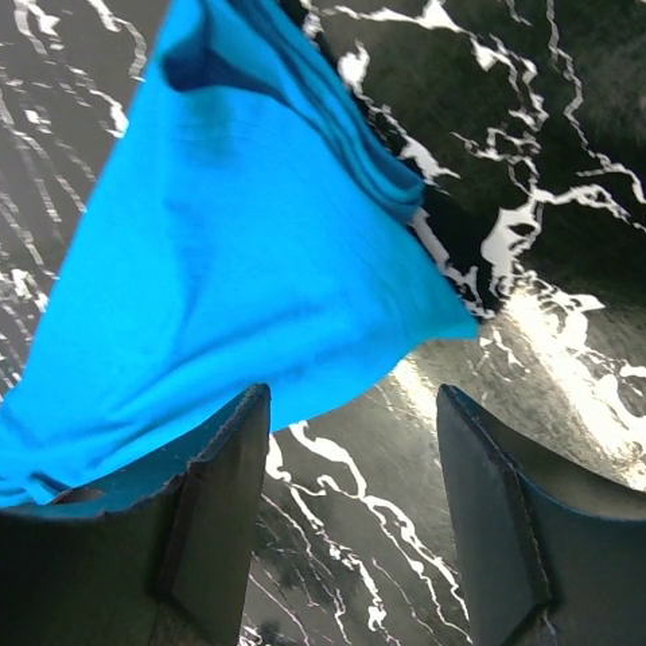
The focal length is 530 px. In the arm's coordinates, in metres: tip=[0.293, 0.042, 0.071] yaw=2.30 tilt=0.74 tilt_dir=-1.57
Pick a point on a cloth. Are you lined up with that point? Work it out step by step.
Cloth: at (242, 255)
Spot straight below the gripper: (422, 345)
Gap right in the picture: about -0.092 m
Gap up in the picture: about 0.016 m
Picture right, in the arm's axes = (cos(yaw), sin(yaw)) = (cos(2.30), sin(2.30)) = (-0.666, 0.746)
Picture up, in the arm's axes = (-sin(yaw), cos(yaw)) = (-0.746, -0.666)
Move = gap right * picture right + gap up * picture up = -0.092 * (-0.666, 0.746) + 0.016 * (-0.746, -0.666) = (0.049, -0.079) m
Target = tip + move = (0.293, 0.042) + (0.049, -0.079) = (0.342, -0.037) m
Distance to move = sqrt(0.049^2 + (-0.079)^2) = 0.093 m
Lined up (within 0.02 m)? 0.093 >= 0.02, so no
